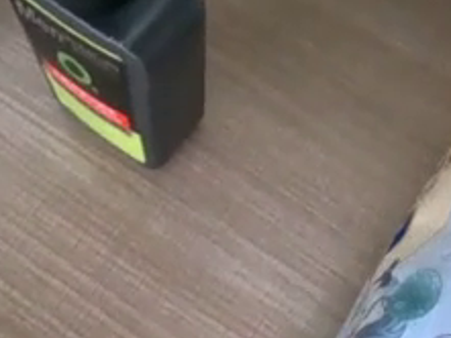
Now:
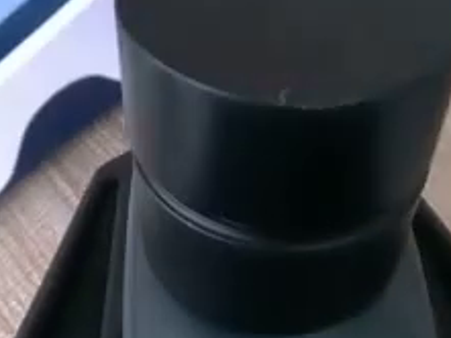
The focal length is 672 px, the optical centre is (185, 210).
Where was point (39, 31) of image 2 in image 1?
out of view
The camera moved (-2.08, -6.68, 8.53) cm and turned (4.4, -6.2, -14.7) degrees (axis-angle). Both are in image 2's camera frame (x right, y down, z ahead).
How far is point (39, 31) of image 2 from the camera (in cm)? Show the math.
Match in image 1: out of view, so can't triangulate
Estimated depth ≈ 20.0 cm
